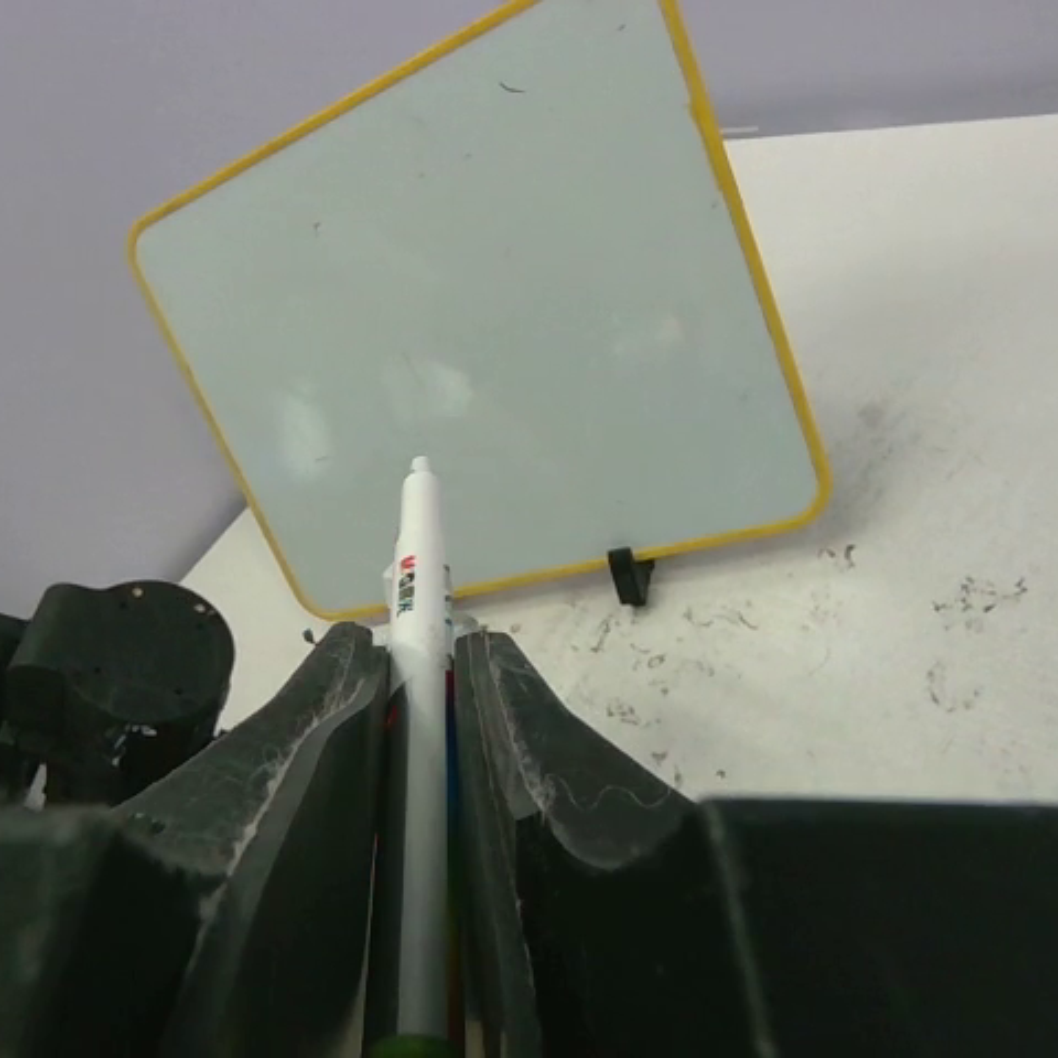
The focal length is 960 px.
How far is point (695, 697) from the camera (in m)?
0.47
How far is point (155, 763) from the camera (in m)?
0.32
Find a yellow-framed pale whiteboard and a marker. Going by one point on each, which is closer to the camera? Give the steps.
Yellow-framed pale whiteboard: pixel (455, 285), depth ≈ 49.7 cm
Marker: pixel (408, 957), depth ≈ 9.4 cm
Compare the depths: 9.4 < 49.7
Closer to the camera: marker
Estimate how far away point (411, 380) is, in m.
0.53
